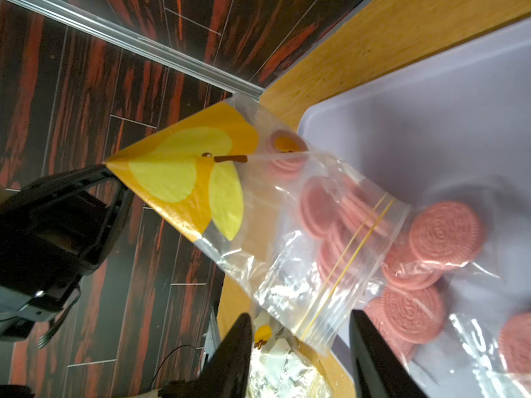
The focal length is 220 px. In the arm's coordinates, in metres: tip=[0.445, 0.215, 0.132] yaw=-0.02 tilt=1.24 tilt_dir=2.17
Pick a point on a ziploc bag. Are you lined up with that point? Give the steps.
Ziploc bag: pixel (262, 198)
Where the gripper would land, going straight down: (296, 324)
Gap right in the image ≈ -0.046 m
Gap up in the image ≈ 0.072 m
Image right, in the arm's axes = (cos(yaw), sin(yaw)) = (cos(-0.02), sin(-0.02)) = (1.000, -0.020)
Image up, in the arm's axes = (-sin(yaw), cos(yaw)) = (0.020, 1.000)
Move = gap right · image right + gap up · image up = -0.046 · (1.000, -0.020) + 0.072 · (0.020, 1.000) = (-0.045, 0.073) m
Target = tip + move = (0.445, 0.215) + (-0.045, 0.073) = (0.400, 0.288) m
Length of the move = √((-0.045)² + 0.073²) = 0.086 m
Lined up (within 0.02 m)? 0.086 ≥ 0.02, so no
